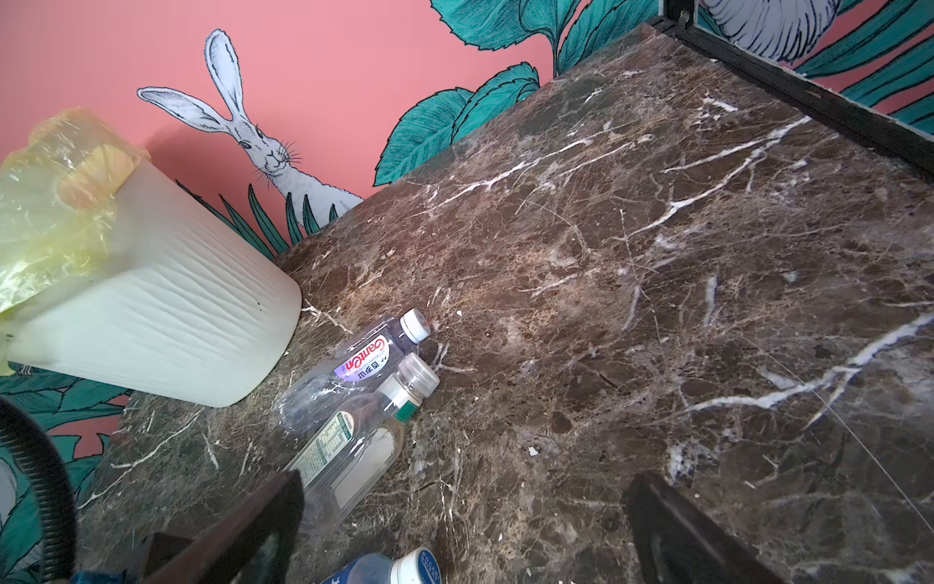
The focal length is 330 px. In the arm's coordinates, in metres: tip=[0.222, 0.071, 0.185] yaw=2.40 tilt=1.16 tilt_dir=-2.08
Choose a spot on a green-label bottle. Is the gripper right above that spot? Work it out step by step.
Green-label bottle: pixel (349, 456)
Going straight down, the gripper lands at: (585, 530)
Offset right in the picture ≈ -0.172 m
Offset up in the picture ≈ 0.053 m
Picture right, in the arm's axes = (cos(yaw), sin(yaw)) = (cos(2.40), sin(2.40)) = (-0.737, 0.675)
Picture up, in the arm's axes = (-sin(yaw), cos(yaw)) = (-0.675, -0.737)
Move = offset right × picture right + offset up × picture up = -0.172 × (-0.737, 0.675) + 0.053 × (-0.675, -0.737) = (0.091, -0.155) m
Target = tip + move = (0.222, 0.071) + (0.091, -0.155) = (0.313, -0.084) m
Length of the move = √(0.091² + (-0.155)²) = 0.180 m
Lined up (within 0.02 m)? 0.180 ≥ 0.02, so no
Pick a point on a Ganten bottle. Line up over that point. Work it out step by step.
Ganten bottle: pixel (353, 363)
Going straight down, the gripper lands at: (585, 530)
Offset right in the picture ≈ -0.187 m
Offset up in the picture ≈ 0.136 m
Picture right, in the arm's axes = (cos(yaw), sin(yaw)) = (cos(2.40), sin(2.40)) = (-0.737, 0.675)
Picture up, in the arm's axes = (-sin(yaw), cos(yaw)) = (-0.675, -0.737)
Move = offset right × picture right + offset up × picture up = -0.187 × (-0.737, 0.675) + 0.136 × (-0.675, -0.737) = (0.046, -0.226) m
Target = tip + move = (0.222, 0.071) + (0.046, -0.226) = (0.268, -0.155) m
Length of the move = √(0.046² + (-0.226)²) = 0.231 m
Lined up before moving (within 0.02 m)? 0.231 ≥ 0.02, so no
